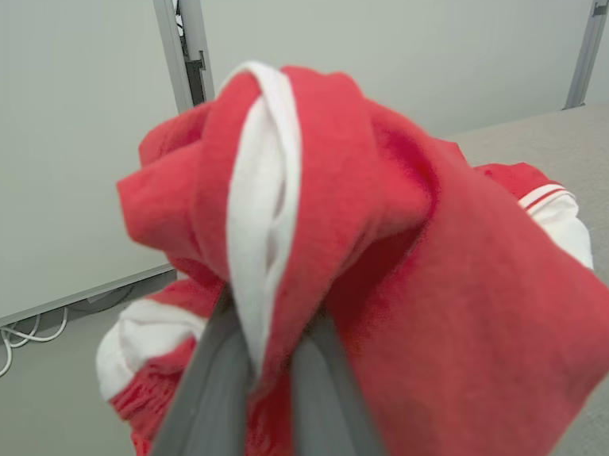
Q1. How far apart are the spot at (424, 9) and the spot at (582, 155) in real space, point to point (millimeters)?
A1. about 498 millimeters

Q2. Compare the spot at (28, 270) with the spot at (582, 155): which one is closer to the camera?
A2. the spot at (582, 155)

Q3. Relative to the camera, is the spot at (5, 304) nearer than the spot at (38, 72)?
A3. no

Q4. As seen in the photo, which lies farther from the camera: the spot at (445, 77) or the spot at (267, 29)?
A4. the spot at (445, 77)

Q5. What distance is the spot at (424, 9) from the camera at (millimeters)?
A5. about 835 millimeters

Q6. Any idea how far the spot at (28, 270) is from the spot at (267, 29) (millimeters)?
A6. about 654 millimeters

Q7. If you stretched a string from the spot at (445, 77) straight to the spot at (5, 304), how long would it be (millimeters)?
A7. about 1084 millimeters

